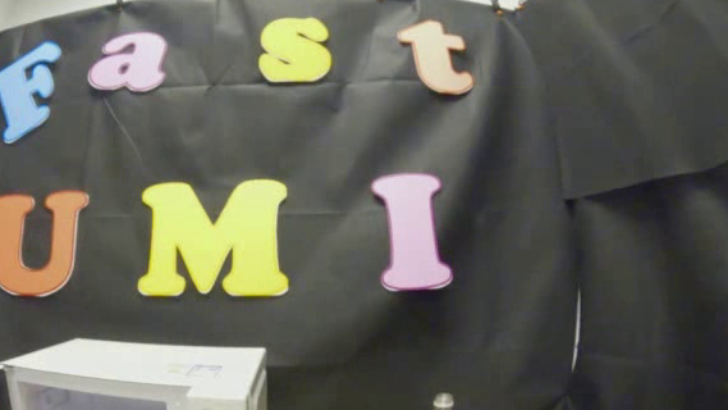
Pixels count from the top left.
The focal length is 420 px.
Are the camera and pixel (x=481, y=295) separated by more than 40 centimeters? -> Yes.
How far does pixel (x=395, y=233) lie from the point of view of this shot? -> Roughly 92.9 centimeters.
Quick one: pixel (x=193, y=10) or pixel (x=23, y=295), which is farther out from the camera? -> Pixel (x=193, y=10).
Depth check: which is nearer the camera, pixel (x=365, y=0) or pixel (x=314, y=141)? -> Pixel (x=314, y=141).
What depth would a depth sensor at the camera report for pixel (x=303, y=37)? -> Roughly 105.8 centimeters.
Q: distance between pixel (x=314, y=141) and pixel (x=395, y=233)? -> Roughly 31.6 centimeters.
